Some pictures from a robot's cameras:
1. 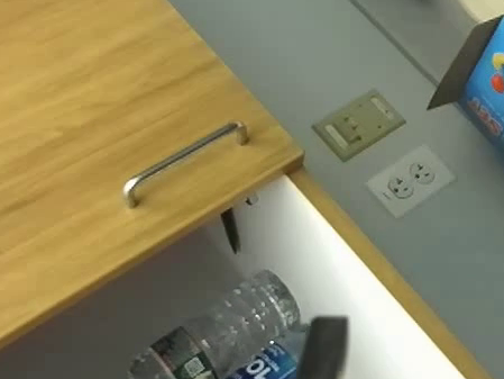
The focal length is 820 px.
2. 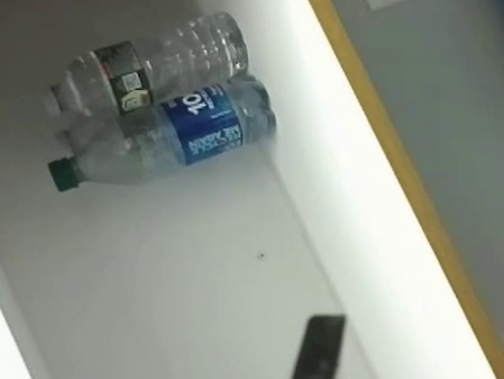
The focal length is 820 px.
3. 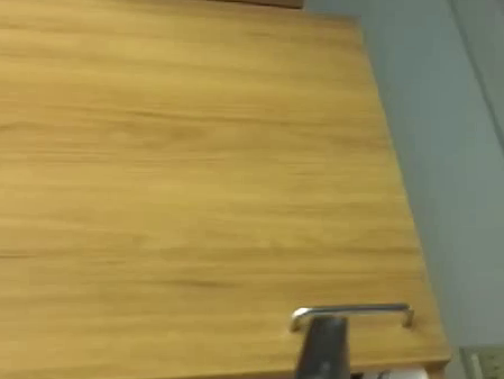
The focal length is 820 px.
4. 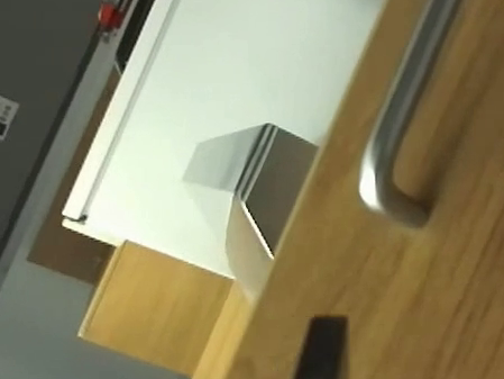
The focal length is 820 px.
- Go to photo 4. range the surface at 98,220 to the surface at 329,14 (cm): 75.6
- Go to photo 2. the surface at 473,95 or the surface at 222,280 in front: surface at 222,280
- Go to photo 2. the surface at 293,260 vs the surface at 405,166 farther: surface at 293,260
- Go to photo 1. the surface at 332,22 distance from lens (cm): 121.5
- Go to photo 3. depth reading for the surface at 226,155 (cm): 78.2
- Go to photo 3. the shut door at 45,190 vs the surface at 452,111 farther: surface at 452,111
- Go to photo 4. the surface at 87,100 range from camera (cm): 460.8
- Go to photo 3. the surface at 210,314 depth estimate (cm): 67.4
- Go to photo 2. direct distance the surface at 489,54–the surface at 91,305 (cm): 59.9
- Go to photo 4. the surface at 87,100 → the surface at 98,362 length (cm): 137.1
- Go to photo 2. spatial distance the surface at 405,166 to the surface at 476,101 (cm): 44.9
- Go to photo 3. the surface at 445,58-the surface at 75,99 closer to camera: surface at 75,99
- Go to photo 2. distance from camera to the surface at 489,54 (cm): 107.4
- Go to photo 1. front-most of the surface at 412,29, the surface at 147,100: surface at 147,100
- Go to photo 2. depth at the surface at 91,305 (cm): 84.4
